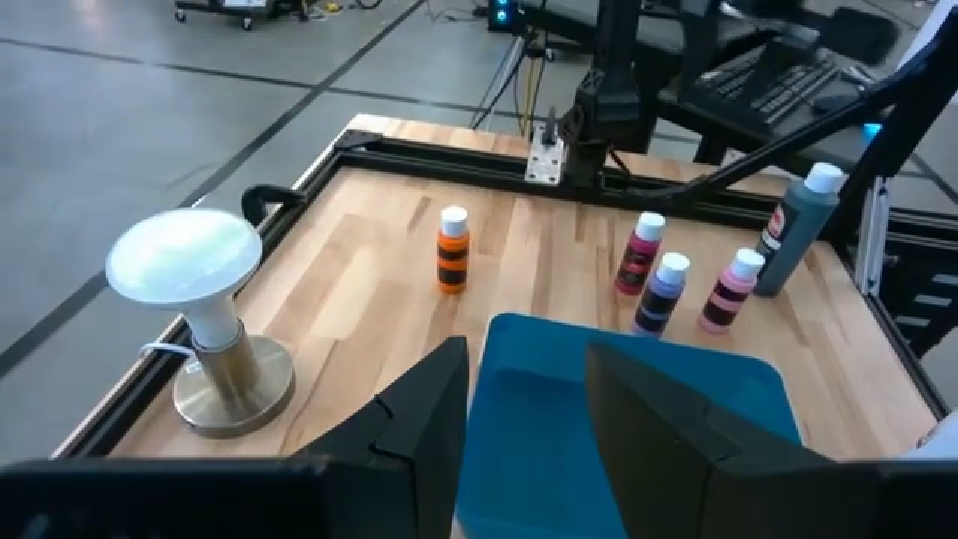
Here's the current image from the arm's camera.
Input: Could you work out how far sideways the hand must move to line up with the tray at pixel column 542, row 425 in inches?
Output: 1.7 right
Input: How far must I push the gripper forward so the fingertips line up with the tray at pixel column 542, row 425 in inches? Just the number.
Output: 10.5
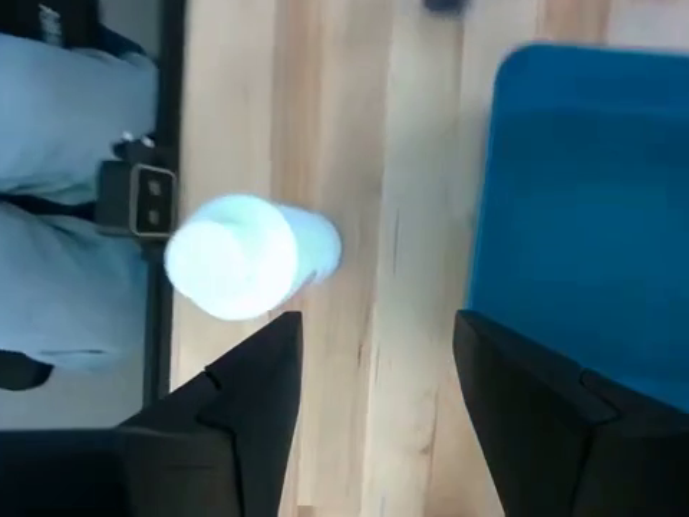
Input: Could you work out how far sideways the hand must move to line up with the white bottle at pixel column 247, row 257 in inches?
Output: 1.7 left
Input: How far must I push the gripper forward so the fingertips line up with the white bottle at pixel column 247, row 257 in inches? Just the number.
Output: 2.2
